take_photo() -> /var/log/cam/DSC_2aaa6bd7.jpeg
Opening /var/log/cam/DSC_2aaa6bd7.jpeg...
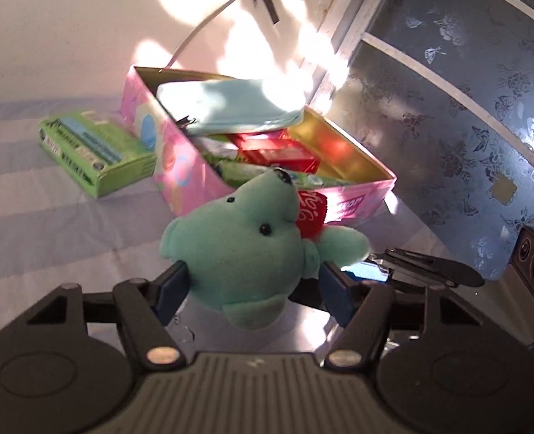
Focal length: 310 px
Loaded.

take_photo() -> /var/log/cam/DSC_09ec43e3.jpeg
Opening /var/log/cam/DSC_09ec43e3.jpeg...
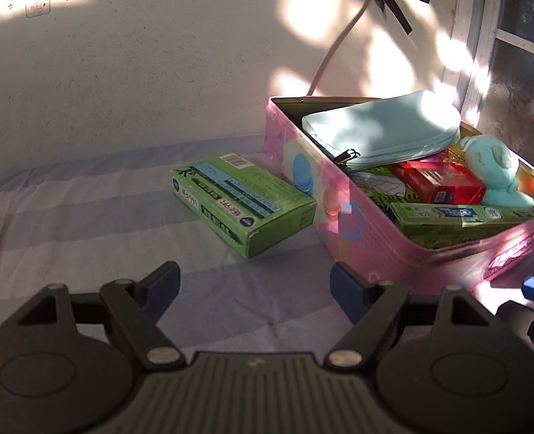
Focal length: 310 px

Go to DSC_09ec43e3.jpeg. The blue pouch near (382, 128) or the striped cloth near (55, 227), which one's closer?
the striped cloth

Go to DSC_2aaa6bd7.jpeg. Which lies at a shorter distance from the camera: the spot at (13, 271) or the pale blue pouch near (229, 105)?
the spot at (13, 271)

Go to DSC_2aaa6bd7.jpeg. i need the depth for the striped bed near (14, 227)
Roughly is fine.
~19 cm

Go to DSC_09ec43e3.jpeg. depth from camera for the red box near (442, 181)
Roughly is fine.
~28 cm

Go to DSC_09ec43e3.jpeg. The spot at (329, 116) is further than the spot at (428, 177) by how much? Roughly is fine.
~6 cm

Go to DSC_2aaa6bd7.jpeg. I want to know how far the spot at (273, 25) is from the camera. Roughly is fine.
~56 cm

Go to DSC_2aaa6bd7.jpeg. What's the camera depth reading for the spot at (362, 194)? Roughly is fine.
~36 cm

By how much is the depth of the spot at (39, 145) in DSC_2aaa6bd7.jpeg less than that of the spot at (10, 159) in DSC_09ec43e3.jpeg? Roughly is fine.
5 cm

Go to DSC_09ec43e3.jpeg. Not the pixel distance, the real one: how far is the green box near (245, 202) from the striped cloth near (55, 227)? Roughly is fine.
~19 cm

